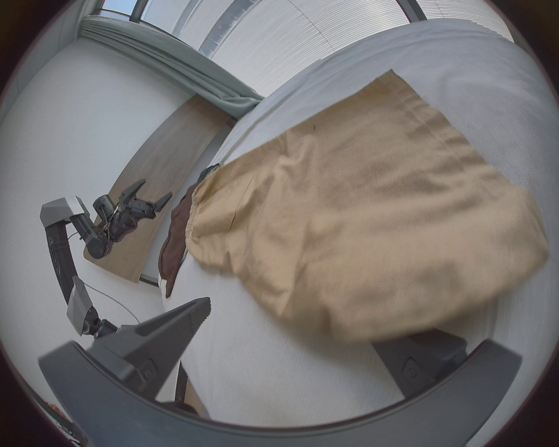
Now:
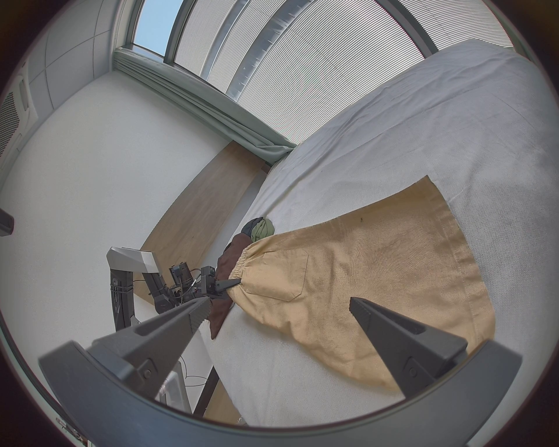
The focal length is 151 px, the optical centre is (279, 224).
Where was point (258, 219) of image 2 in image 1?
[213, 166]
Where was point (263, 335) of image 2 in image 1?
[205, 279]
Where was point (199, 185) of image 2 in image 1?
[156, 140]
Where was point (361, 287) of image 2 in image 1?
[308, 192]
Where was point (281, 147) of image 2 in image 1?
[248, 99]
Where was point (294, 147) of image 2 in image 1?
[262, 99]
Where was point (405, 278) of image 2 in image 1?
[368, 171]
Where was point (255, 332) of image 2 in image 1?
[199, 279]
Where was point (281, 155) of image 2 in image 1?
[247, 107]
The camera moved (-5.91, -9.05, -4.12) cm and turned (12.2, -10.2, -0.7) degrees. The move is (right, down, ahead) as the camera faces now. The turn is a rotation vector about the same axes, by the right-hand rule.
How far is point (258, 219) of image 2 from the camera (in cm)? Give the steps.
Match in image 1: (213, 166)
Lens distortion: too large to triangulate
Depth by eye ≈ 67.2 cm
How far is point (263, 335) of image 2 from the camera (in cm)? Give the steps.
Match in image 1: (205, 279)
Lens distortion: too large to triangulate
Depth by eye ≈ 28.9 cm
